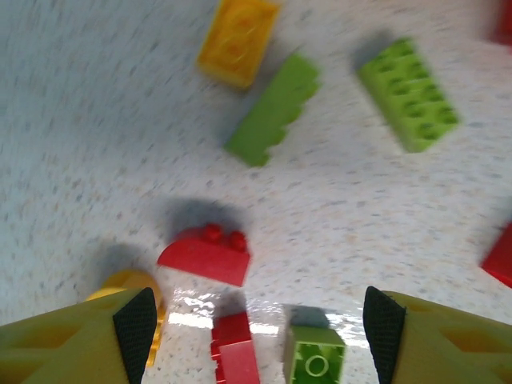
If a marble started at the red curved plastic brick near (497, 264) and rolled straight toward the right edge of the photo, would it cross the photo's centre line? No
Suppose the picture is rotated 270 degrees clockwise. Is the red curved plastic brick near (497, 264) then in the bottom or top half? Top
